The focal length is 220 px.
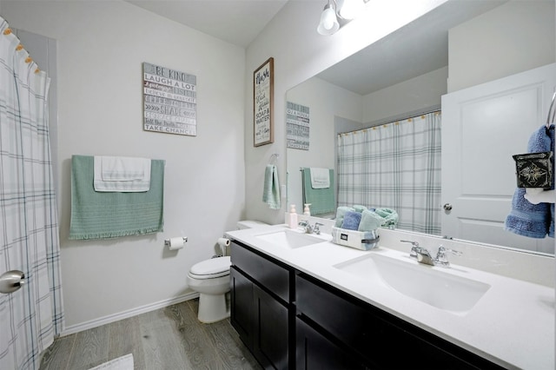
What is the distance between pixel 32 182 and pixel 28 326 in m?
0.73

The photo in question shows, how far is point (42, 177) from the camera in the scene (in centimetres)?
137

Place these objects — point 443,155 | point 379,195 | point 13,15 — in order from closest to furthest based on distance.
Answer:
1. point 443,155
2. point 379,195
3. point 13,15

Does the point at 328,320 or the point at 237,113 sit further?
the point at 237,113

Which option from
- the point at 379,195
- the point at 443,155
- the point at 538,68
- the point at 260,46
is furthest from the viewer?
the point at 260,46

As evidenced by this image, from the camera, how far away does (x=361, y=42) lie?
1.30 metres

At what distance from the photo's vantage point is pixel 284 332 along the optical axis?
104 cm

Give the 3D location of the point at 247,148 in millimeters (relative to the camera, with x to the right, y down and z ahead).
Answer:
(-345, -413, 2479)

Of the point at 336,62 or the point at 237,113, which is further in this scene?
the point at 237,113

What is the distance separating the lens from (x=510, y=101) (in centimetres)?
81

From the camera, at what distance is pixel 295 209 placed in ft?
6.01

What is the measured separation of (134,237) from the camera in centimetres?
192

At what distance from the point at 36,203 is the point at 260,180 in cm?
157

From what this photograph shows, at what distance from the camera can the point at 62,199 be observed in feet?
5.48

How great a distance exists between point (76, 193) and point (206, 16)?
1844 mm

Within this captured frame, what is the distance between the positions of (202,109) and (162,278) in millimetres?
1661

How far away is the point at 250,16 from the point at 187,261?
93.7 inches

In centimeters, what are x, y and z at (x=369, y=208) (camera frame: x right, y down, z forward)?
(54, 14, 130)

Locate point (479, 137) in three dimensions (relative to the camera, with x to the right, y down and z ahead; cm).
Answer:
(80, -19, 87)

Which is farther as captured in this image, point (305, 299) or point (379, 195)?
point (379, 195)

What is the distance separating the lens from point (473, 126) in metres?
0.89

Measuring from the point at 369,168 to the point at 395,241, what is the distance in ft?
1.40

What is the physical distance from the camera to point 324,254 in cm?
109
